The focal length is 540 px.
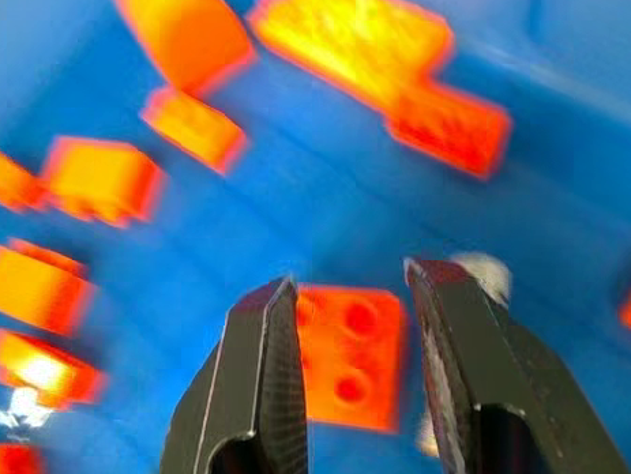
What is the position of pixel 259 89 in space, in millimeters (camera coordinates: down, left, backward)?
(-51, 19, -187)

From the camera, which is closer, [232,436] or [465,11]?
[232,436]

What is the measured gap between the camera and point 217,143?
0.575 feet

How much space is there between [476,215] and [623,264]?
3.8 centimetres

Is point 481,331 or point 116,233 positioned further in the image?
point 116,233

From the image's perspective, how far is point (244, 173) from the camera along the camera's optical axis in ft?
0.584

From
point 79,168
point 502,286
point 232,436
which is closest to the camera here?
point 232,436

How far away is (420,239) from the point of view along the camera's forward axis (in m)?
0.153

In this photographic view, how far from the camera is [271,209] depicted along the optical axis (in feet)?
0.561

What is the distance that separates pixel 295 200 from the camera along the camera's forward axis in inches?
6.67

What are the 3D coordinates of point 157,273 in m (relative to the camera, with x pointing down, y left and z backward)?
(0.012, 0.052, -0.175)

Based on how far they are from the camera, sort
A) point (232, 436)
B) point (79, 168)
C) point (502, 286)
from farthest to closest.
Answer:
point (79, 168), point (502, 286), point (232, 436)

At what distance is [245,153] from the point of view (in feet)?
0.592

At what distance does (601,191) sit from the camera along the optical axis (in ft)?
0.472

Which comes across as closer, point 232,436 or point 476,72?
point 232,436

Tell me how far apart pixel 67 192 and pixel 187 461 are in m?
0.138

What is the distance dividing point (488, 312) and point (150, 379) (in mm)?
118

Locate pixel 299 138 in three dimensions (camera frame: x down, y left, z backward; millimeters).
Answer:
(-32, 5, -177)

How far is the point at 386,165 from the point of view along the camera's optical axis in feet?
0.539

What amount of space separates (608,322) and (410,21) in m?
0.103

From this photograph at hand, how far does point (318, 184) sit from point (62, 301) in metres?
0.090

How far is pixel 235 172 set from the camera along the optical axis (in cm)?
17.9
